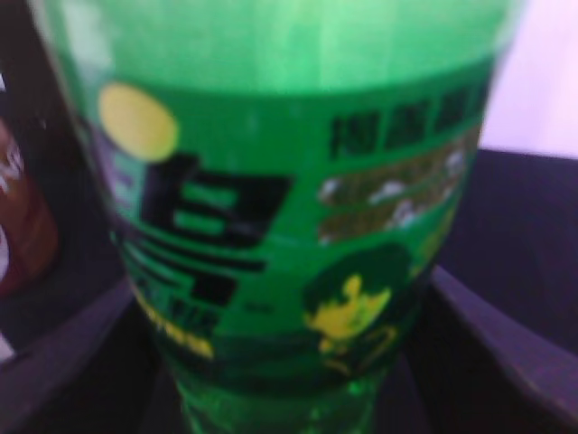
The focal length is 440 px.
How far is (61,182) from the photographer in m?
0.252

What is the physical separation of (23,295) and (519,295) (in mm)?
211

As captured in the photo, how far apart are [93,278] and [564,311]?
0.652 ft

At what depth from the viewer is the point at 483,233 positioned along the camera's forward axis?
8.29 inches

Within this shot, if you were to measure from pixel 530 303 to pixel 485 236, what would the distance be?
3.8 centimetres

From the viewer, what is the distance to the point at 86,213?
0.762 ft

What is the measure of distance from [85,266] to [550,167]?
0.246m

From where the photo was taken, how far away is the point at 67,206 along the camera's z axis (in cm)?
23.7

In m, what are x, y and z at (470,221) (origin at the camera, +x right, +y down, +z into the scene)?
(0.087, 0.010, 0.217)

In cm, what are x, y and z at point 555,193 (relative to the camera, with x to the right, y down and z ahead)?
(13.7, -0.3, 23.0)

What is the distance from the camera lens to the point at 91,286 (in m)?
0.196

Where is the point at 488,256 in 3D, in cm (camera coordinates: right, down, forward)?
(8.9, 2.5, 20.1)

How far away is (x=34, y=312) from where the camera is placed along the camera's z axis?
188mm

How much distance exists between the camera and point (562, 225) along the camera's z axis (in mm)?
213

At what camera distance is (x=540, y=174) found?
9.56 inches

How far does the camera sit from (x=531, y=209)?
222 mm
